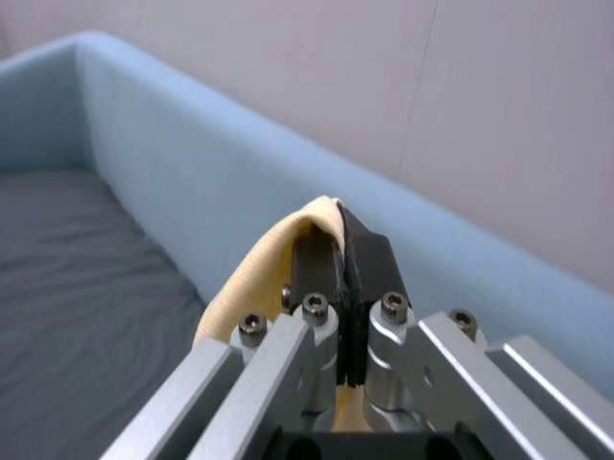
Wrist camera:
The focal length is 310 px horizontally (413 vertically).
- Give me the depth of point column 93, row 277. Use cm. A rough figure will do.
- About 72 centimetres
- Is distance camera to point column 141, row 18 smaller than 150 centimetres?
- Yes
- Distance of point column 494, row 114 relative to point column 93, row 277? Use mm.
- About 851 millimetres
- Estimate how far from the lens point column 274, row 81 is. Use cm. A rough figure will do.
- About 74 centimetres
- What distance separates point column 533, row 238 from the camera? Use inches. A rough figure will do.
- About 19 inches
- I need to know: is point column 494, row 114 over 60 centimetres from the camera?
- No
